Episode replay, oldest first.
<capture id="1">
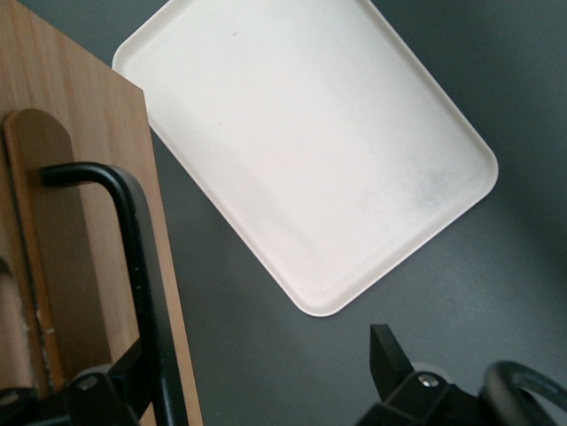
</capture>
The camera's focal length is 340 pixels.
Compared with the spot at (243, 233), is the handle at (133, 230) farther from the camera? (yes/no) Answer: no
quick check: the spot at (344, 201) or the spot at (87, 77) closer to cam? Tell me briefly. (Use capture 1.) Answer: The spot at (87, 77) is closer to the camera.
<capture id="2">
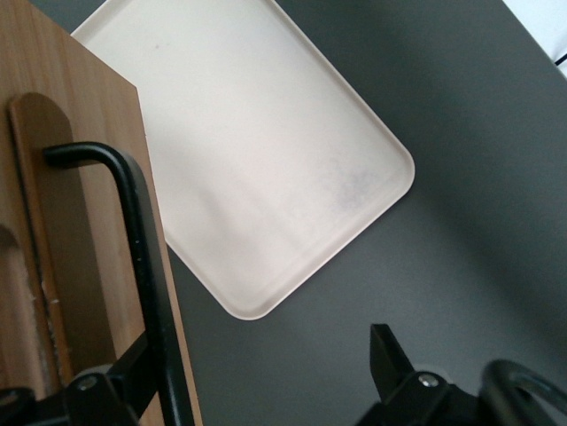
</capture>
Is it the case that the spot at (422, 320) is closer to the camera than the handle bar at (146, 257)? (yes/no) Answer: no
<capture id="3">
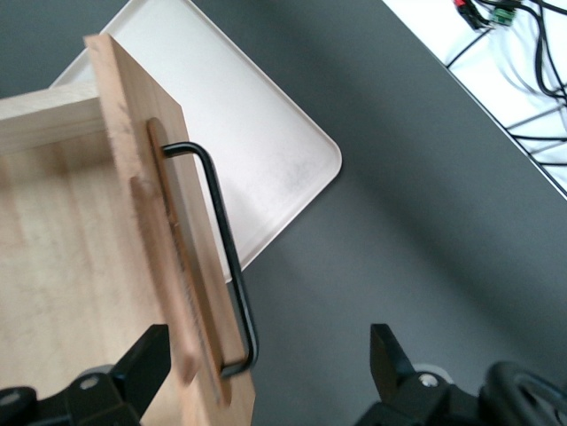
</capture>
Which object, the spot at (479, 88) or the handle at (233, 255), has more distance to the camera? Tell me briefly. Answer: The spot at (479, 88).
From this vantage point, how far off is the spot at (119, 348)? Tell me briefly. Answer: 29.5 cm, roughly.
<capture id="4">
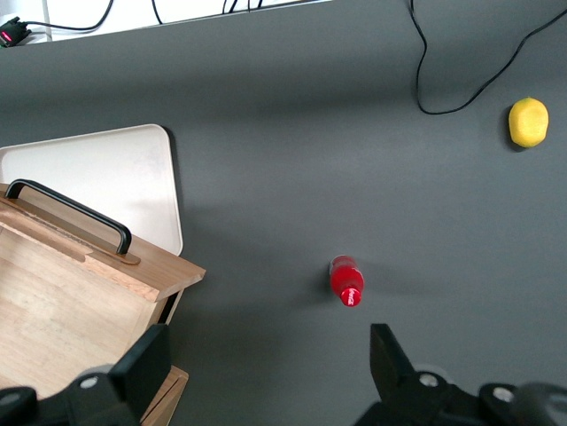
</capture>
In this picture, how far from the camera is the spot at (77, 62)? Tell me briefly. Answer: Around 67.0 cm.
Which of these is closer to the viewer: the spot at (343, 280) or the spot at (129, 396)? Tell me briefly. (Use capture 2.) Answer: Should be the spot at (129, 396).
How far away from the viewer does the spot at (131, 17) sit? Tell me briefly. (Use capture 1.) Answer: The depth is 38.1 cm.
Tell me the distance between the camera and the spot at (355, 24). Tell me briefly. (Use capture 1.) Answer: Looks like 36.7 cm.
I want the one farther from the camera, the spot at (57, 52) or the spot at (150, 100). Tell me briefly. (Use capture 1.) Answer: The spot at (150, 100) lies farther out.
